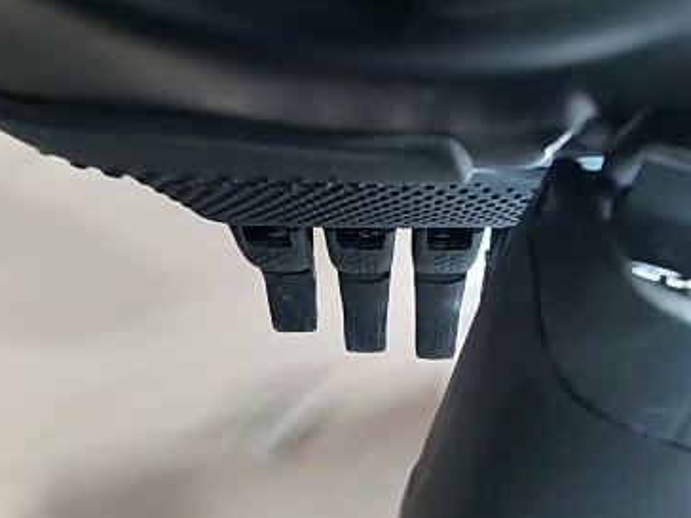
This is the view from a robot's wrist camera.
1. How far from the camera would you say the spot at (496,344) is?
6.2 centimeters
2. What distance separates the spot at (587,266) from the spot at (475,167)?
1.7 centimeters
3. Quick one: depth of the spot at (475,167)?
6.2 centimeters
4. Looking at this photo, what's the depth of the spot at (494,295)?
6.3 centimeters
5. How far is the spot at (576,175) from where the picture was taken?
5.6 centimeters
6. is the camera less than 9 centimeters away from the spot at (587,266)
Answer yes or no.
yes
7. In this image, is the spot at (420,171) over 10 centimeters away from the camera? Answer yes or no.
no
